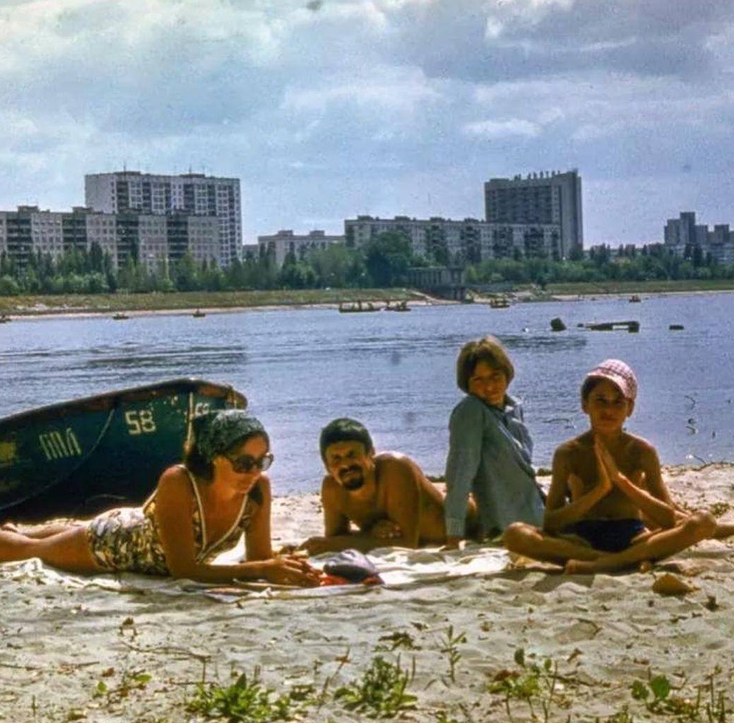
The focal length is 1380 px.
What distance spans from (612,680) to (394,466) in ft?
9.56

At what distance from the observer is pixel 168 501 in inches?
255

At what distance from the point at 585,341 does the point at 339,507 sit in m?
60.0

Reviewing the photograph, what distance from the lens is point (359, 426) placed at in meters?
7.33

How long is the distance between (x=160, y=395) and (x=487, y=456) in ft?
15.0

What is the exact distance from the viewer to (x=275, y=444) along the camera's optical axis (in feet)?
72.4

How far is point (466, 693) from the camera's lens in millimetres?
4631

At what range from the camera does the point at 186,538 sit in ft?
21.6

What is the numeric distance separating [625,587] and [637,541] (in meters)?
0.69

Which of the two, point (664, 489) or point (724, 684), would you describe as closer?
point (724, 684)

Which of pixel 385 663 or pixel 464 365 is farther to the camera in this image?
pixel 464 365

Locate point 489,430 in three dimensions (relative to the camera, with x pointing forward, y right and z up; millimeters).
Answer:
(7518, 667, -378)

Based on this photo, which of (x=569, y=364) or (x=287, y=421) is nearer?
(x=287, y=421)

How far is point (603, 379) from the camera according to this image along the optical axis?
6.84m

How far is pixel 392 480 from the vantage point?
757 centimetres

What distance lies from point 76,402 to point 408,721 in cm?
748

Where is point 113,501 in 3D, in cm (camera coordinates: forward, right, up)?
(1199, -220, -121)

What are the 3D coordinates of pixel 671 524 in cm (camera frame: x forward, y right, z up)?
(682, 151, -80)

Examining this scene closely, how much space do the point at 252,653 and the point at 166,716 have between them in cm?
78

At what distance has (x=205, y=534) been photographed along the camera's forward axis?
6673 mm

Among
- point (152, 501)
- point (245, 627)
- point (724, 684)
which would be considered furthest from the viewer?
point (152, 501)

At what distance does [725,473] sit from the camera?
1301 centimetres

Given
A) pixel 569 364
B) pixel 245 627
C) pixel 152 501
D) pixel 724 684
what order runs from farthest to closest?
1. pixel 569 364
2. pixel 152 501
3. pixel 245 627
4. pixel 724 684
